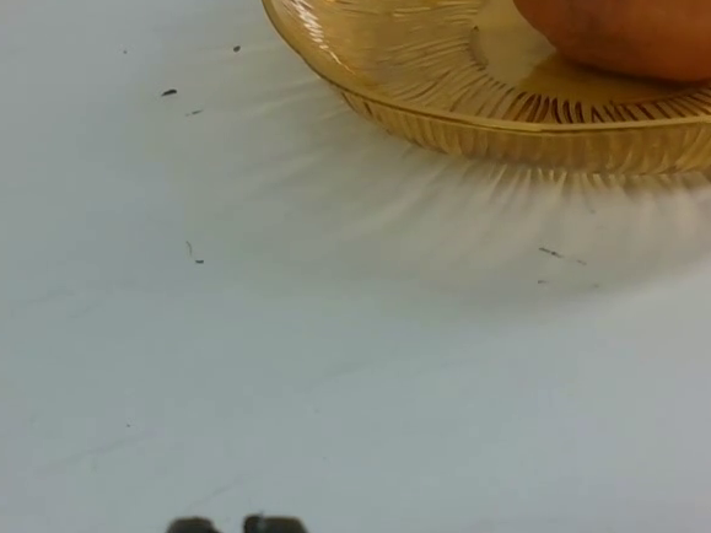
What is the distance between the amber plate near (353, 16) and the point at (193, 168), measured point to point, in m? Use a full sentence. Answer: From the amber plate near (353, 16) to the point at (193, 168) it is 0.088 metres.
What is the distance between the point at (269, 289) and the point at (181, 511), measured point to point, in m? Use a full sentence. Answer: From the point at (269, 289) to the point at (181, 511) it is 0.083 metres.
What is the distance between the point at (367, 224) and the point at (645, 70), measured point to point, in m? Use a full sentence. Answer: From the point at (367, 224) to the point at (645, 70) it is 0.099 metres.
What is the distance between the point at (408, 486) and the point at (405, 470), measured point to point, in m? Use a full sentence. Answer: From the point at (408, 486) to the point at (405, 470) it is 0.005 metres.
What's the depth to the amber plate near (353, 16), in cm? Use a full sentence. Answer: Looking through the camera, the amber plate near (353, 16) is about 41.8 centimetres away.
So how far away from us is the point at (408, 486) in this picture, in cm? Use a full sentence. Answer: The point at (408, 486) is at a depth of 26.8 centimetres.
